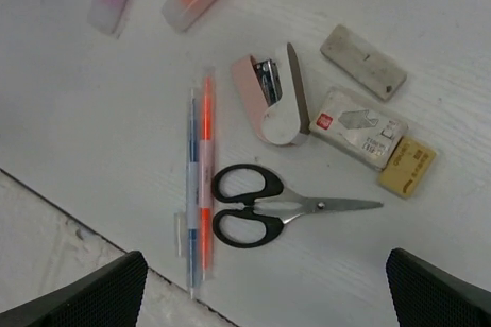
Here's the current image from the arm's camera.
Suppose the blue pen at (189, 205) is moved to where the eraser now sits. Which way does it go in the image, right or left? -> Right.
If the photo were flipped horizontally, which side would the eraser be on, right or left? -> Left.
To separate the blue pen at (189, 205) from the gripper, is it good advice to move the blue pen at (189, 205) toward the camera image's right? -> No.
